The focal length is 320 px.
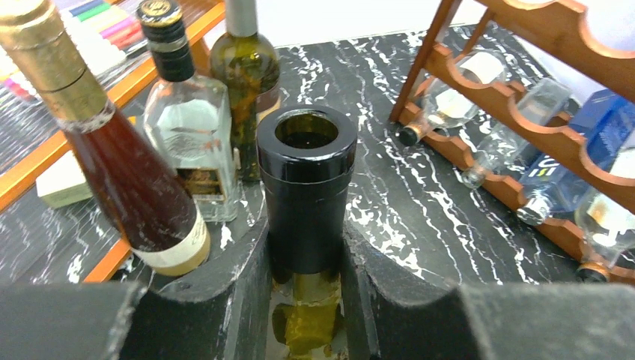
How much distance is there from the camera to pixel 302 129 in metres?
0.097

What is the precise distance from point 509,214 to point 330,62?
1.342 feet

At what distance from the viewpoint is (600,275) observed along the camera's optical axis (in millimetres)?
388

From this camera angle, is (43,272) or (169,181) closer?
(169,181)

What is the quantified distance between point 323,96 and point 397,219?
0.255 m

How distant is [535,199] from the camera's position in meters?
0.446

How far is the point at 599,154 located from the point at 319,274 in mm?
565

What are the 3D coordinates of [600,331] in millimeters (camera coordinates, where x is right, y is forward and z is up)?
(28, 31, -14)

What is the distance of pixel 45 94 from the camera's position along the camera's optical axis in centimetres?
16.4

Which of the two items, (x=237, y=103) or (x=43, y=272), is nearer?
(x=237, y=103)

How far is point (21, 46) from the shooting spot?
0.463ft

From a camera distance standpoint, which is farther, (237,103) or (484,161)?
(484,161)

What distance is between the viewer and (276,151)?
0.082 metres

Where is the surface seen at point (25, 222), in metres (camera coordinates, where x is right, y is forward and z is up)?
(-0.360, 0.401, -0.049)

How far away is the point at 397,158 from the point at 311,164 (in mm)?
462

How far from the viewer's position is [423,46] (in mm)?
436

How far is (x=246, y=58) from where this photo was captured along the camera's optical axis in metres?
0.306

